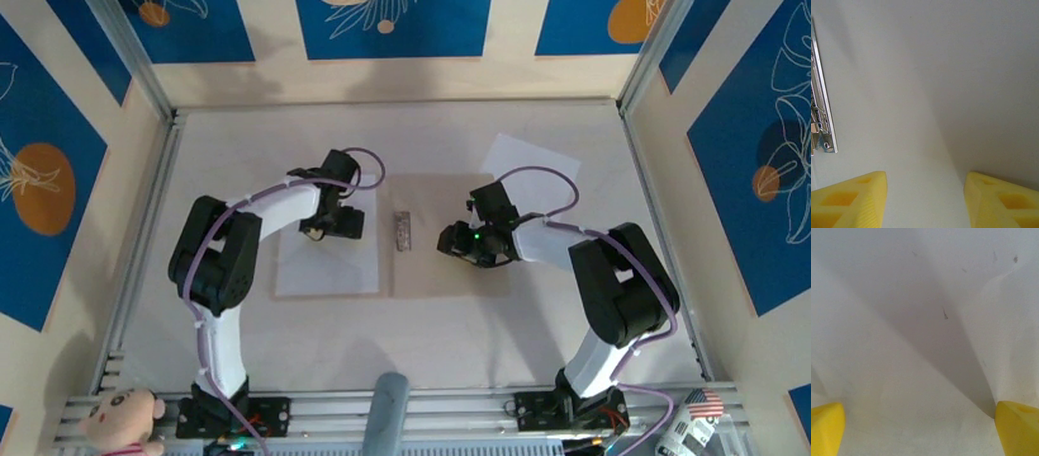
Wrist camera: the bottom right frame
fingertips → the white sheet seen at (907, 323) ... 4cm.
